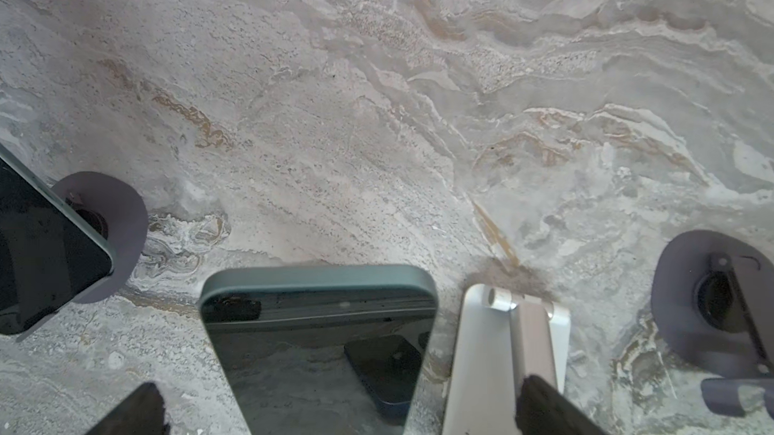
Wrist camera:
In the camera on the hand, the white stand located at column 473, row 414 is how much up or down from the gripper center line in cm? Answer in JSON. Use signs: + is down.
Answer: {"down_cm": 11.9}
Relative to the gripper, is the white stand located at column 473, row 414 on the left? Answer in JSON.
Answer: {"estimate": false}
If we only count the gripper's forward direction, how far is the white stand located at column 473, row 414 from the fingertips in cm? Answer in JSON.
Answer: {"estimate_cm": 7.6}
